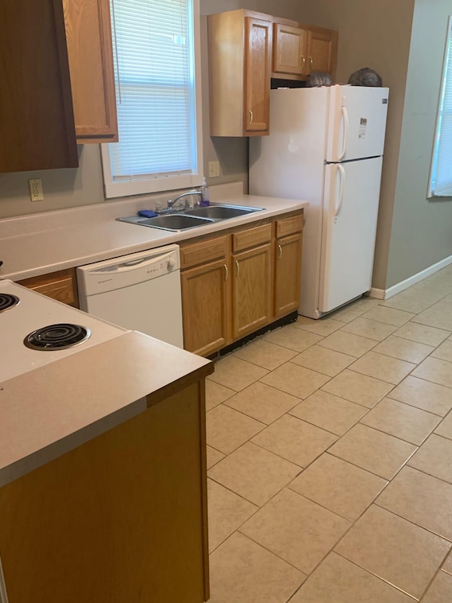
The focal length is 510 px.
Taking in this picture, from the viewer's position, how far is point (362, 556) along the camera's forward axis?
1806 mm

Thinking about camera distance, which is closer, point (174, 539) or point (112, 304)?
point (174, 539)

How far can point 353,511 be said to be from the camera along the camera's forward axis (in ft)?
6.61

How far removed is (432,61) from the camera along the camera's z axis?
4116 millimetres

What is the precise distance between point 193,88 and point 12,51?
9.25 feet

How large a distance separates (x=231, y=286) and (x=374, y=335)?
47.2 inches

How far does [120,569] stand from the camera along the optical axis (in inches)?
46.7

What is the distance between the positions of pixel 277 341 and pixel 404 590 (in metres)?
2.01

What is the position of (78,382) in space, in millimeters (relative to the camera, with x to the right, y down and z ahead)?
(-341, 186, 1177)

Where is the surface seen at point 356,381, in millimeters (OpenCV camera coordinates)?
(774, 474, 3011)

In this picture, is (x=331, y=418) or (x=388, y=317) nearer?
(x=331, y=418)

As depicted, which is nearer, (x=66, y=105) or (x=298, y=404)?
(x=66, y=105)

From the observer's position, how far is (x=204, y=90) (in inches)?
137

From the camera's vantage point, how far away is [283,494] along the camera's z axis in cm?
211

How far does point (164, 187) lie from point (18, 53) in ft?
8.57

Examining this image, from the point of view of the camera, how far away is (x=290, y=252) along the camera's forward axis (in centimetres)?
362

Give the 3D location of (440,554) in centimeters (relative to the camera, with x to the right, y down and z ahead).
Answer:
(77, 90, 181)

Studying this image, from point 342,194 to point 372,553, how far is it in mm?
2456

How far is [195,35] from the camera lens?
328 centimetres

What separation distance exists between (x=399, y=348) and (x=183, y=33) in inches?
98.5

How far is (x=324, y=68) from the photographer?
13.3 ft

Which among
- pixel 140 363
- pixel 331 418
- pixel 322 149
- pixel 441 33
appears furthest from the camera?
pixel 441 33

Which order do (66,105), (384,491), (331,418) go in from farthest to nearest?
(331,418) → (384,491) → (66,105)
